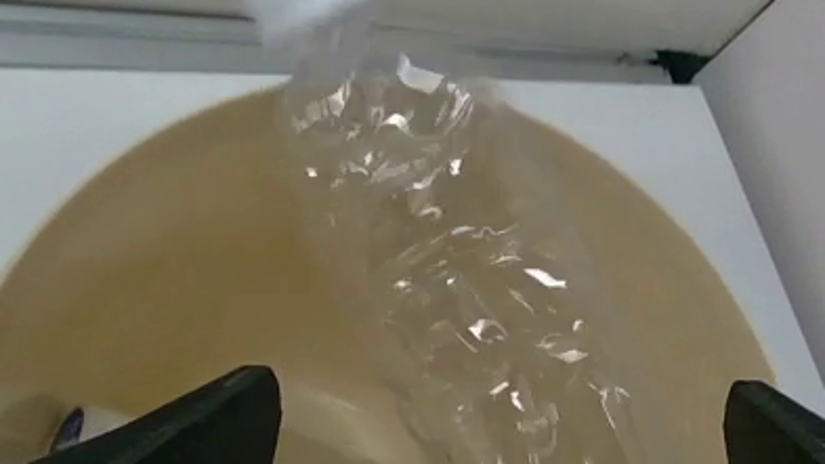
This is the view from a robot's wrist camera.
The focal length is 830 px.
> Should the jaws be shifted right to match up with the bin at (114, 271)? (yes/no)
no
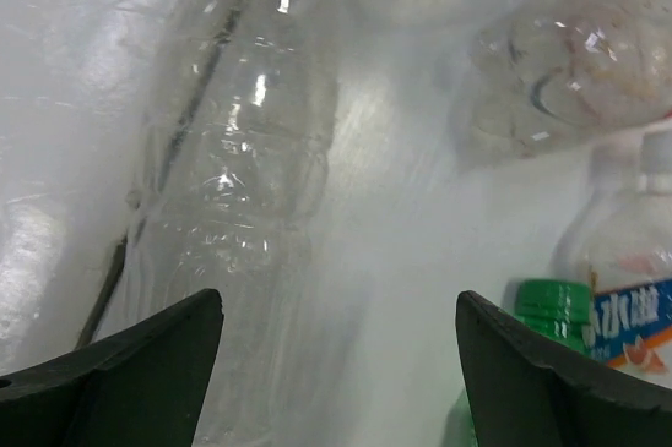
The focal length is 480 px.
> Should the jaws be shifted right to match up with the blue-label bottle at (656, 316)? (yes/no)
yes
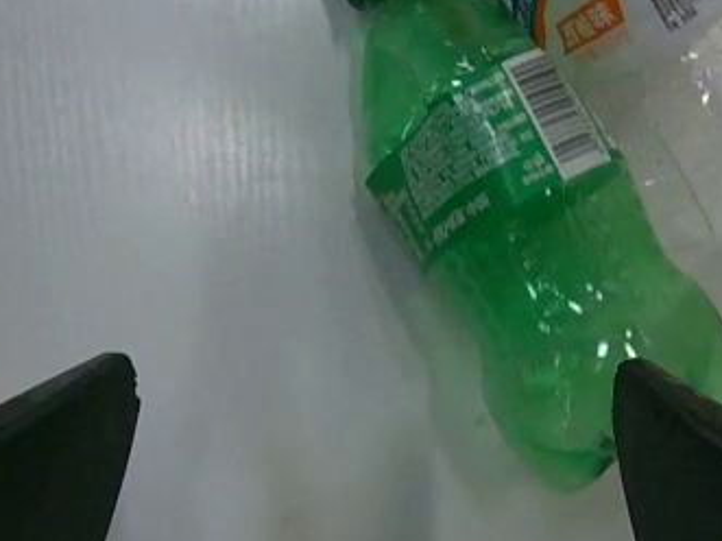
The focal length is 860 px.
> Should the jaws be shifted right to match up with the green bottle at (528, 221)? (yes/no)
yes
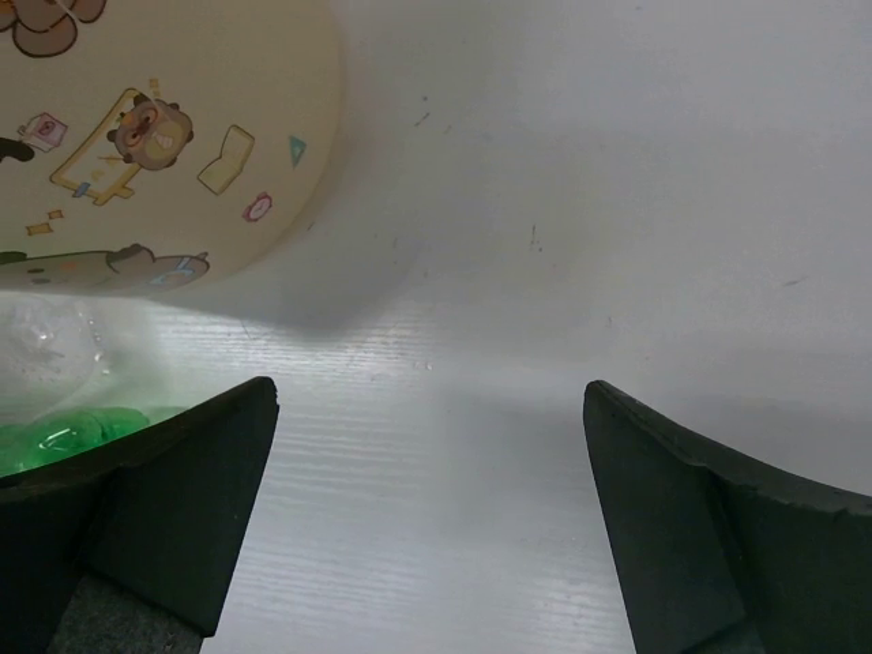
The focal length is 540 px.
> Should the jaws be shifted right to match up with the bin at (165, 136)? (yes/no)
no
